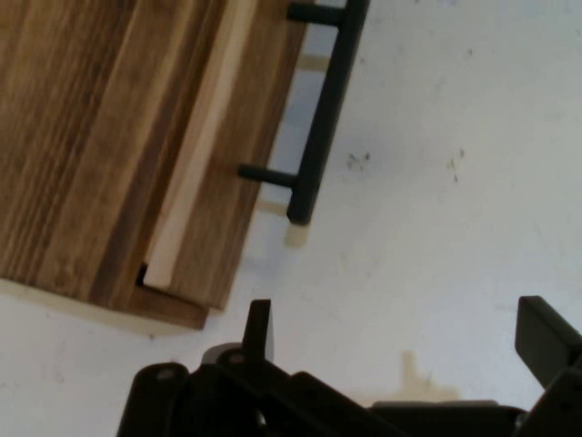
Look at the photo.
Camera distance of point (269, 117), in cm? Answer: Somewhere near 41.9 cm.
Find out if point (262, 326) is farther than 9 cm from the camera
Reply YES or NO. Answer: YES.
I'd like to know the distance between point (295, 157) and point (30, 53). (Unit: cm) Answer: Around 20.2 cm, point to point.
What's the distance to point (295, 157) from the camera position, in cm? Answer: Roughly 44.9 cm.
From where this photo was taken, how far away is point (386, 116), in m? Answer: The depth is 0.442 m.
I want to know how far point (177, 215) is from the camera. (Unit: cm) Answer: About 32.3 cm.
